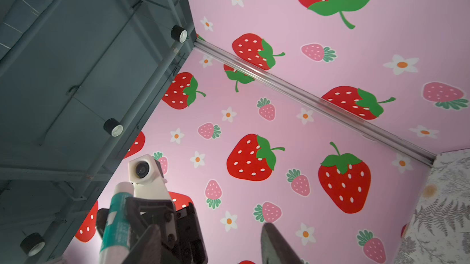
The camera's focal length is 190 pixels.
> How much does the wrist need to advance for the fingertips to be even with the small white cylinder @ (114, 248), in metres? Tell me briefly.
Something like 0.018 m.
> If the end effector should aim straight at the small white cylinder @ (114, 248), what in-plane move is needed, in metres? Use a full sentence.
0.064 m to the left and 0.038 m down should do it.
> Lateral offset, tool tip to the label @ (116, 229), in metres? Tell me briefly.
My estimate is 0.068 m to the left.
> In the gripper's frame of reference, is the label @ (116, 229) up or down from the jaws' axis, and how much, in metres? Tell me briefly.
Move the gripper 0.036 m down.
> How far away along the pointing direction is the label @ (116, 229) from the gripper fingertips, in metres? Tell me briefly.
0.030 m more.
